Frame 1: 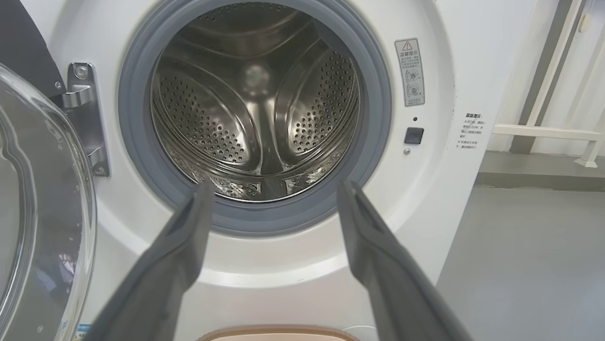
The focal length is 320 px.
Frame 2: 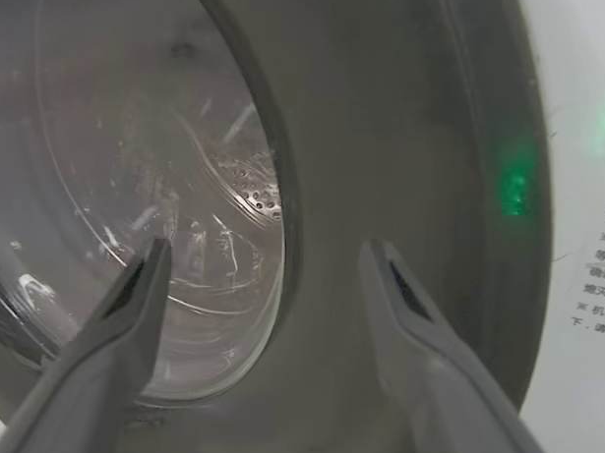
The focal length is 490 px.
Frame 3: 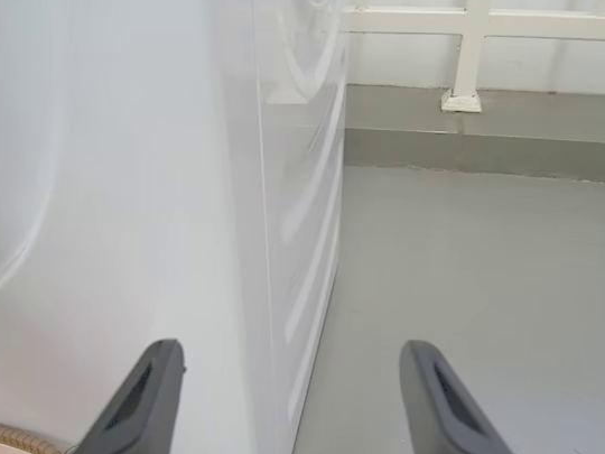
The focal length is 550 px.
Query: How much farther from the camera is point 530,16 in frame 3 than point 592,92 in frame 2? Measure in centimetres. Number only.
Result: 92.1
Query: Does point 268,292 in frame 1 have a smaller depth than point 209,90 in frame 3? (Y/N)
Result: N.
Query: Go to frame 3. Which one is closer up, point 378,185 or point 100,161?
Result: point 100,161
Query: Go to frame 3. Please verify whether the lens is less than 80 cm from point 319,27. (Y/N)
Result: Y.
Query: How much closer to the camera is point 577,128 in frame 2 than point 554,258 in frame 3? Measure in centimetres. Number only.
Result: 69.2
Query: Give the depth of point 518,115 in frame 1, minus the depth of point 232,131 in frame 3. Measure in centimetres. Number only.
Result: 137.4
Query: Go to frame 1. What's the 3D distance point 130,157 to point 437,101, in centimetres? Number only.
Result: 39.6
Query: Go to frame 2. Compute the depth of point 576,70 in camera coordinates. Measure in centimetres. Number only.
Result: 14.6
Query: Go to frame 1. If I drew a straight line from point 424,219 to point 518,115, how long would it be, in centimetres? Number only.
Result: 150.6
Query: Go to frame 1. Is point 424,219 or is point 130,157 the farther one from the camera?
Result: point 424,219
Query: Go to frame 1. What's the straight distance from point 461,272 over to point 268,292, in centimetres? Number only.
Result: 67.1
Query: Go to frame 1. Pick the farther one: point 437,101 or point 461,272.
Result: point 461,272
